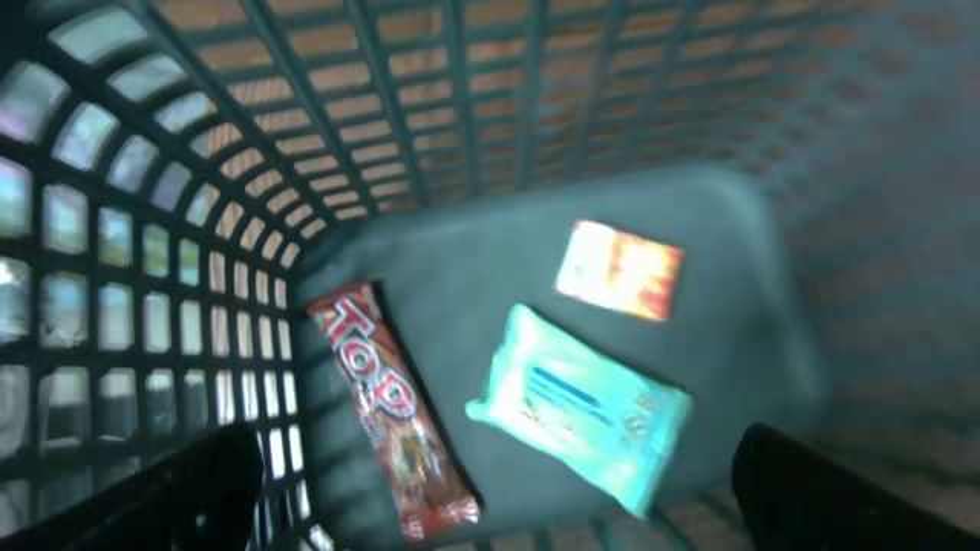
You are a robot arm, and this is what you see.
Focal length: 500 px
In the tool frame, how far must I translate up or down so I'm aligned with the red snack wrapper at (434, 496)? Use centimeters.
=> Down 19.6 cm
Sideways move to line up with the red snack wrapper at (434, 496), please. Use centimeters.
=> Left 3.8 cm
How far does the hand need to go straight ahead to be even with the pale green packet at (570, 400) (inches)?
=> 7.2 in
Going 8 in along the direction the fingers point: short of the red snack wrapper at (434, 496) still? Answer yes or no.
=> No
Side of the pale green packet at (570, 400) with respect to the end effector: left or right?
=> Right
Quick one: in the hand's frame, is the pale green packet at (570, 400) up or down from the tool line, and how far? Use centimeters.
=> Down 14.2 cm
